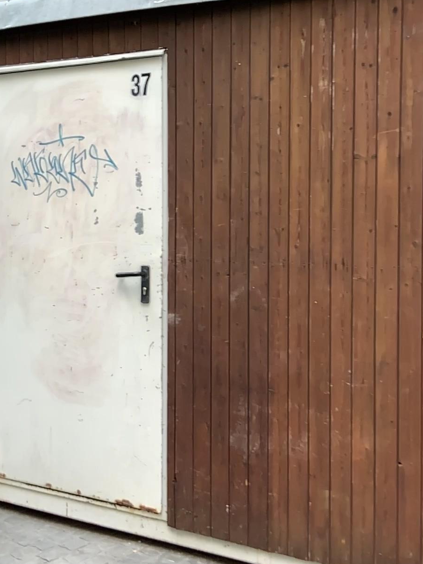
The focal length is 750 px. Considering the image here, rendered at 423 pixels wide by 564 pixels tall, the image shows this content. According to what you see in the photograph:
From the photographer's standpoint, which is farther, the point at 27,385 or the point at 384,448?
the point at 27,385

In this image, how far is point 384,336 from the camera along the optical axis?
8.96ft

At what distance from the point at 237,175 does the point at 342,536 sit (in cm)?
146

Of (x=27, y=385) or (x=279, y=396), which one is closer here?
(x=279, y=396)

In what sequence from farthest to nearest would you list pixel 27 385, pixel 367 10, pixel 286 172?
pixel 27 385, pixel 286 172, pixel 367 10

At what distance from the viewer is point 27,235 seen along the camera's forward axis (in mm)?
3585

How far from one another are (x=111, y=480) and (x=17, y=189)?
56.2 inches

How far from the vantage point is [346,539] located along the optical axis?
2880 mm

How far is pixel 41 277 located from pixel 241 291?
107cm

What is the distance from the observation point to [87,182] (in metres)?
3.38

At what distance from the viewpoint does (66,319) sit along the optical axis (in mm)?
3497

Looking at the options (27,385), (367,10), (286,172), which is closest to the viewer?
(367,10)

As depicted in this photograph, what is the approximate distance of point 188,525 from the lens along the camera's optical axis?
10.7 ft

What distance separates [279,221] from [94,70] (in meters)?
1.14

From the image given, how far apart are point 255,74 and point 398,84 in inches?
23.2

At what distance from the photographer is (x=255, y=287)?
299cm

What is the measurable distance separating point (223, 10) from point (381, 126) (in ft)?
2.74

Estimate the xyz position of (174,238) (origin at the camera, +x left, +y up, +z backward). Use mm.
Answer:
(155, 184, -3159)

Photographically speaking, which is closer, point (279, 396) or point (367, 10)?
point (367, 10)

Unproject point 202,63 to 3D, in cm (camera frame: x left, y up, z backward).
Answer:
(4, 90, -303)

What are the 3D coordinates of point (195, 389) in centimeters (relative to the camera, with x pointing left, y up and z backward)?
(6, -45, -317)

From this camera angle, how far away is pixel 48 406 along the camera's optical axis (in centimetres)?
359

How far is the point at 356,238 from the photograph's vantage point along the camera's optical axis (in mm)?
2754
